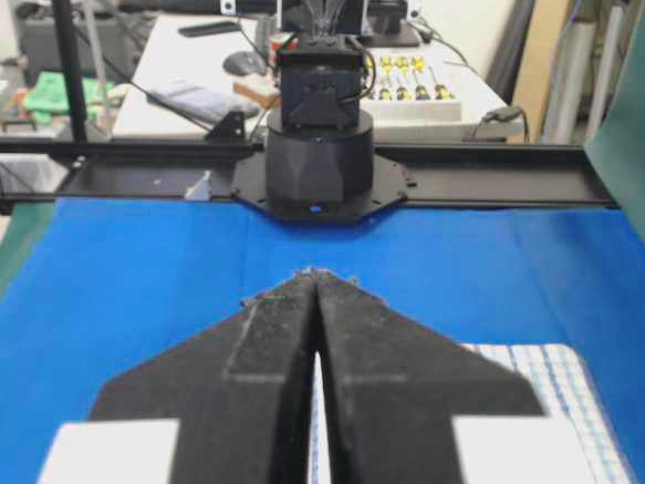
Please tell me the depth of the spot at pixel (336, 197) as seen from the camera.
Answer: Roughly 70 cm.
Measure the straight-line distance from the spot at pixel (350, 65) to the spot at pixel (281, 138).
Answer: Roughly 9 cm.
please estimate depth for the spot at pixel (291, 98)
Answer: Roughly 65 cm.
